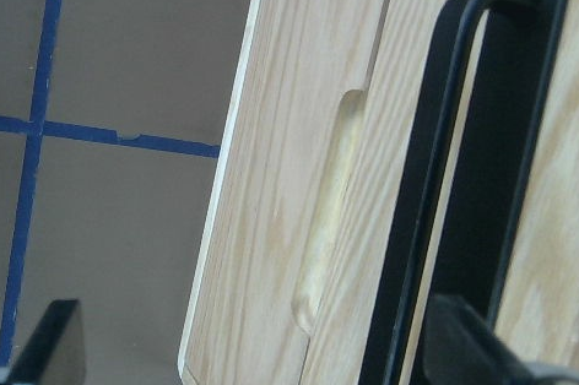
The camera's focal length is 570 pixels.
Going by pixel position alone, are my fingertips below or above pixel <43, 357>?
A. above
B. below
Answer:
A. above
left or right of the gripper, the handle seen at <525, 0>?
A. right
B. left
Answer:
A. right
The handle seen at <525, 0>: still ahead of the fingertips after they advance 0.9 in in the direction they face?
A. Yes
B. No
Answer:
A. Yes
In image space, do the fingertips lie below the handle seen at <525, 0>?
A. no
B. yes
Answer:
B. yes
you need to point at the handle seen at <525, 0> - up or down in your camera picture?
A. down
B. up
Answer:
B. up
